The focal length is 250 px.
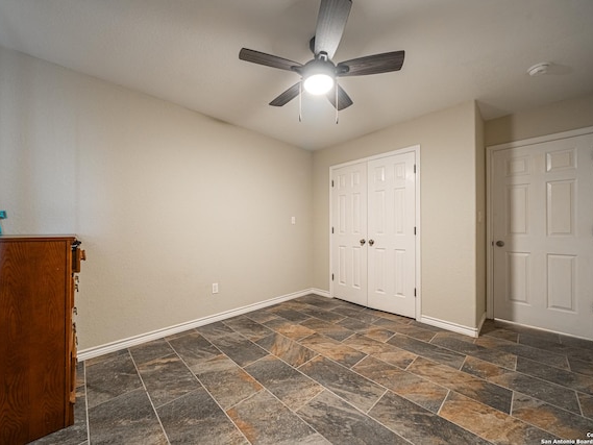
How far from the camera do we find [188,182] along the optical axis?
2.74 meters

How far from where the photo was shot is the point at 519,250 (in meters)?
2.79

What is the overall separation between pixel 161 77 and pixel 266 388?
8.76 feet

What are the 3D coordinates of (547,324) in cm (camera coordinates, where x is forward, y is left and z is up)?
(263, -270, -110)

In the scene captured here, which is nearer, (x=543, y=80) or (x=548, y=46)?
(x=548, y=46)

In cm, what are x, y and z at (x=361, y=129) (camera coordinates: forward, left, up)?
(329, -87, 124)

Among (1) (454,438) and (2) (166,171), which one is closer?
(1) (454,438)

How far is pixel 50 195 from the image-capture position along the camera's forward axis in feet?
6.43

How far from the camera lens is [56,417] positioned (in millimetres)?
1394

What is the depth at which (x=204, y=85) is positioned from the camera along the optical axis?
7.50 feet

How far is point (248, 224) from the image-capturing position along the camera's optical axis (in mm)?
3320

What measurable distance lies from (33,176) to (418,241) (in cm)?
369

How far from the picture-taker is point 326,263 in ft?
13.2

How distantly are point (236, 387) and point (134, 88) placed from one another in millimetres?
2744

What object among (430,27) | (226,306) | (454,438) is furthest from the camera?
(226,306)

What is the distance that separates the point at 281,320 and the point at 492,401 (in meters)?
2.01

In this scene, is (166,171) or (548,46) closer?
(548,46)

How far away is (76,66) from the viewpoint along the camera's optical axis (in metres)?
2.01

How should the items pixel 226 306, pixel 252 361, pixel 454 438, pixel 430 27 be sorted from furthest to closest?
pixel 226 306, pixel 252 361, pixel 430 27, pixel 454 438

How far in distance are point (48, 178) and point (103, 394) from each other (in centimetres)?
168

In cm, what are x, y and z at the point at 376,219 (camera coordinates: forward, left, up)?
(337, -111, 4)

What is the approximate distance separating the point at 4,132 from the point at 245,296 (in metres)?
2.64

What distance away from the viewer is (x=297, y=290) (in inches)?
156
